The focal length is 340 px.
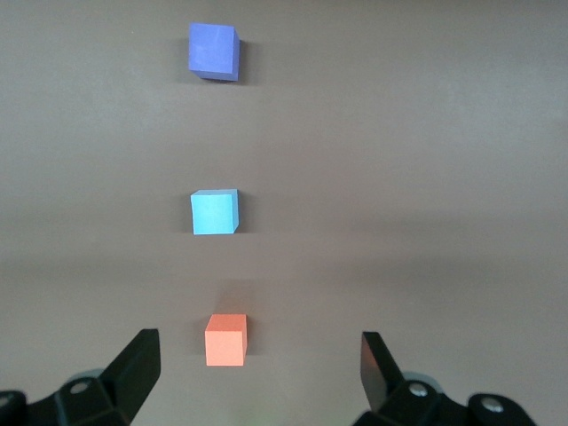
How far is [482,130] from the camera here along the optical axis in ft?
1.792

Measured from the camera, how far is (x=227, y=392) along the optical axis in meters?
0.639

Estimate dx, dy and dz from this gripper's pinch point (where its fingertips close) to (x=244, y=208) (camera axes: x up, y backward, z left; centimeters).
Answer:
(7.0, -40.4, 5.8)

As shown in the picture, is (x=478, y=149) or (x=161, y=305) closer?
(x=478, y=149)

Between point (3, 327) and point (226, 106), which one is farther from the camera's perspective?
point (3, 327)

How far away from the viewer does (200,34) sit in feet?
1.504

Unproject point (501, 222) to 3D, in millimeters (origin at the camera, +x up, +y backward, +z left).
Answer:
(-13, -577, -365)

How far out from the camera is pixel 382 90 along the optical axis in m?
0.532

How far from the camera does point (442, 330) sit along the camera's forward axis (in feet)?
2.024

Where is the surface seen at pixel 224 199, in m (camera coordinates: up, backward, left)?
(0.022, -0.503, 0.090)

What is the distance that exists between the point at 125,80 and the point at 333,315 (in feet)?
1.689

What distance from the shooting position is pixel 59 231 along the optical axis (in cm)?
57.1

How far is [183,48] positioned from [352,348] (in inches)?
22.72

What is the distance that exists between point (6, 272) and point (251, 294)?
0.422 meters

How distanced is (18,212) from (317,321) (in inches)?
21.16

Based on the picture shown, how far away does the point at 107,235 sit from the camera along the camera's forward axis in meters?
0.574

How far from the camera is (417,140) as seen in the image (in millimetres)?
548

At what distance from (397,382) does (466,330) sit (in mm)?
602

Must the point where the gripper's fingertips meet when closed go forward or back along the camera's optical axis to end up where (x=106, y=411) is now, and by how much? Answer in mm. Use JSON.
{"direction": "back", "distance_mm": 68}

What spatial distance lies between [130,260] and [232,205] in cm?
22.1

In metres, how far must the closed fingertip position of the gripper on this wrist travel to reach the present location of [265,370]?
0.520

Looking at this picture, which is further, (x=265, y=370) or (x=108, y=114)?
(x=265, y=370)

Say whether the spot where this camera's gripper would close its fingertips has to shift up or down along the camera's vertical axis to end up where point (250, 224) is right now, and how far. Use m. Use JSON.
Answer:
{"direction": "up", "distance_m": 0.044}

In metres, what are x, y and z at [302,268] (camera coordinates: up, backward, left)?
(-0.093, -0.590, -0.027)

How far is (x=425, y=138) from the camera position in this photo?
1.796 ft
